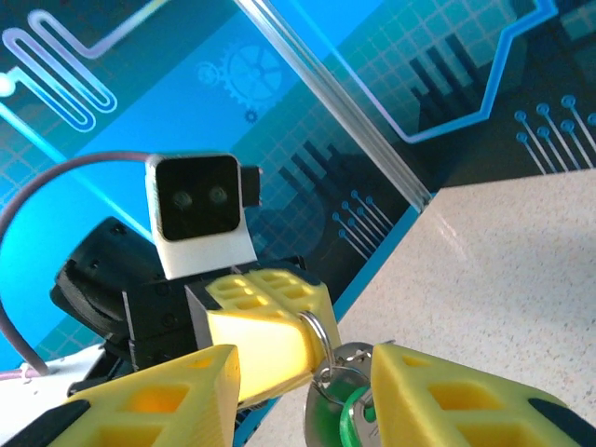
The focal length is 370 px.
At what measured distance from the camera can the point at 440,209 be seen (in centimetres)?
80.3

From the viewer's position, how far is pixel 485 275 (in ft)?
1.854

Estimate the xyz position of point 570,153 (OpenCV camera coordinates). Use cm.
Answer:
(42.8, -11.7, 57.0)

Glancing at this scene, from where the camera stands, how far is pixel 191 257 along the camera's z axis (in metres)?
0.183

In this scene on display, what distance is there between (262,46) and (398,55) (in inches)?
12.16

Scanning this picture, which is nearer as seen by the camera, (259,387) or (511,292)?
(259,387)

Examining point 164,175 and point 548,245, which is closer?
point 164,175

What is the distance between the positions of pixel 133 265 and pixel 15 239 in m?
0.554

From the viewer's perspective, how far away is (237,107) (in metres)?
0.781

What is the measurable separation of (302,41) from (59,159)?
54.9 centimetres

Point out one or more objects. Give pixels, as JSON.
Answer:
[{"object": "keyring", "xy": [318, 333]}]

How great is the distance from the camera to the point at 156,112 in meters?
0.721

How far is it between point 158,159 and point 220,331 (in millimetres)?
86

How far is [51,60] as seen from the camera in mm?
652

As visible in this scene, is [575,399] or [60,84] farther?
[60,84]

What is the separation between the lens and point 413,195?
36.04 inches

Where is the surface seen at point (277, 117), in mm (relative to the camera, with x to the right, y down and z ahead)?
(-48, -244, 814)

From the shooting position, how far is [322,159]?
851 millimetres
